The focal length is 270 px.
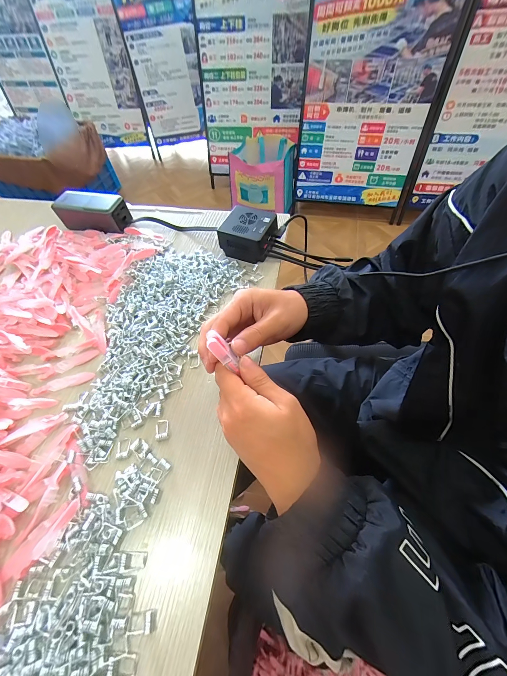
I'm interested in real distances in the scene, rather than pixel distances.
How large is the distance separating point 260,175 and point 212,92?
0.527 meters

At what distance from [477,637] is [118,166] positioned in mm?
2758

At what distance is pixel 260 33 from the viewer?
1.226 meters

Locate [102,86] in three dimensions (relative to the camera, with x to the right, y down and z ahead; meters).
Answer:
(-0.986, -1.640, 1.756)

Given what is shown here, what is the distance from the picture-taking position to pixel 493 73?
49.49 inches

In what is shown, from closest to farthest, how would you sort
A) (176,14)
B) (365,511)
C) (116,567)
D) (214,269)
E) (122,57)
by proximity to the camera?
(365,511) → (116,567) → (214,269) → (176,14) → (122,57)

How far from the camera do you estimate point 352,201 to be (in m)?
1.540

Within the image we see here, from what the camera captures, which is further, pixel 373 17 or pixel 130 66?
pixel 130 66

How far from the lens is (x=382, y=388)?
470 millimetres

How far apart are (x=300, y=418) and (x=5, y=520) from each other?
31.5 centimetres

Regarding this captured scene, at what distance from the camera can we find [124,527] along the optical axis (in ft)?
0.874

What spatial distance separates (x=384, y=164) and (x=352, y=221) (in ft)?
1.007

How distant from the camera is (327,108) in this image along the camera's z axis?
129.2 cm

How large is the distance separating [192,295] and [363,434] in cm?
32.8

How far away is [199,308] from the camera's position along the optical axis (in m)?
0.398

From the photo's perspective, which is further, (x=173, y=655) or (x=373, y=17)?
(x=373, y=17)

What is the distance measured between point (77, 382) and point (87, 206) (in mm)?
328

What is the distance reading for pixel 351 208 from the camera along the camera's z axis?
1573 millimetres

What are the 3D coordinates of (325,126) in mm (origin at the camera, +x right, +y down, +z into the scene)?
(359, -1059, 1350)

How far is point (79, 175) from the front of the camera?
160.4cm

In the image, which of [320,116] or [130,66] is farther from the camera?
[130,66]

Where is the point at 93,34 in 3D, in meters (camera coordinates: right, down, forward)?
(-0.929, -1.764, 1.564)

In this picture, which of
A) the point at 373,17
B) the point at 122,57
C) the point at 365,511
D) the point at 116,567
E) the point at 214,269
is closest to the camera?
the point at 365,511
